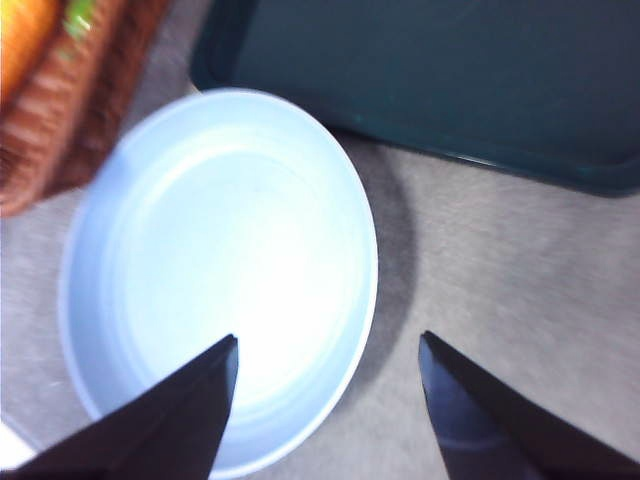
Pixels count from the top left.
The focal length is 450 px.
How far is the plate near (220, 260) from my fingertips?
Around 15.4 cm, I'd say.
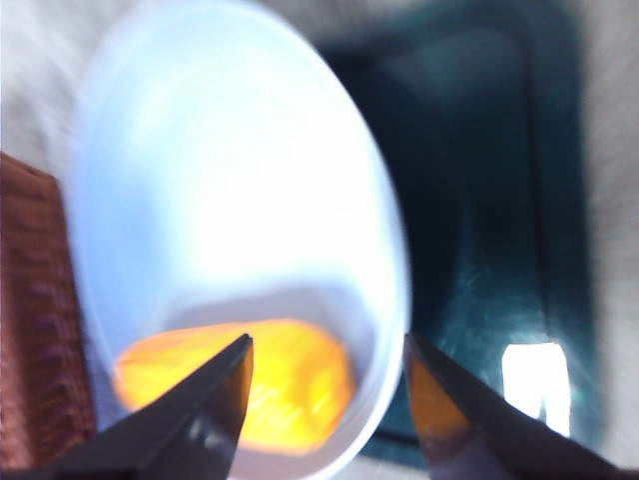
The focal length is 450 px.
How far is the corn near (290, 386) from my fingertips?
Around 3.9 cm, I'd say.
